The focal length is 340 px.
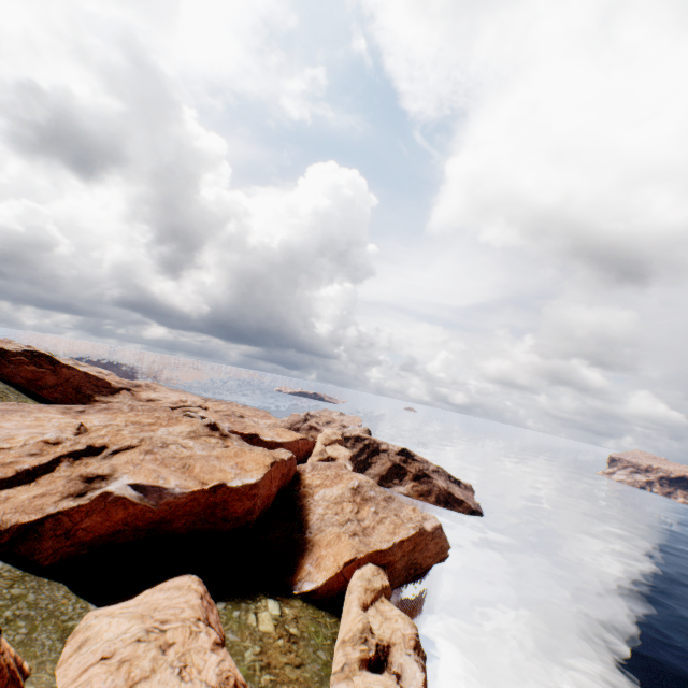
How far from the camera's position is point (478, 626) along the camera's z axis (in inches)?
1561

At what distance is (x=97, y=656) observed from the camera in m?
18.7

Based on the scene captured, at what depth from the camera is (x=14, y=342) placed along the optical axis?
68438 millimetres

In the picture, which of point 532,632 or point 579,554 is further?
point 579,554

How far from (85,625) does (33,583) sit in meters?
5.44

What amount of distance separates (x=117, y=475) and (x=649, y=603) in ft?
253

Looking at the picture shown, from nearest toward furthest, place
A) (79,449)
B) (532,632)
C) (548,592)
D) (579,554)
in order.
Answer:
(79,449) → (532,632) → (548,592) → (579,554)

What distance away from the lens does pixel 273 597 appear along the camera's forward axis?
33.7m

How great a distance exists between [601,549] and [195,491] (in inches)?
3275

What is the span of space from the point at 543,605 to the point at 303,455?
48.1 metres

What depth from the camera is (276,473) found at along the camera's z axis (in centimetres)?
4600

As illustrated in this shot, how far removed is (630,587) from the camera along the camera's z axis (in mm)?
57469

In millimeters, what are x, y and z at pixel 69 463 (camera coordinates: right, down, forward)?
(-27846, 12152, 34875)

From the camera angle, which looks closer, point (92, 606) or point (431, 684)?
point (92, 606)

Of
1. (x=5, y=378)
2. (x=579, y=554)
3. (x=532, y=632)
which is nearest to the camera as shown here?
(x=532, y=632)

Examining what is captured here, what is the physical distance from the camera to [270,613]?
31250mm

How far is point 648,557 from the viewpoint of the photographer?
73.3m

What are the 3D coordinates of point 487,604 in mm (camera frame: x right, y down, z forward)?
(18448, 33510, 44219)

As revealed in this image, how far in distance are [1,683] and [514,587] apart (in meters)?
56.4

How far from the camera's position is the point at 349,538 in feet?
139

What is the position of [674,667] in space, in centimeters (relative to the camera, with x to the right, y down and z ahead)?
(3826, 3739, 3981)

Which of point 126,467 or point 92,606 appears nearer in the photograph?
point 92,606

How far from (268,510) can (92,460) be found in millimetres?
23256
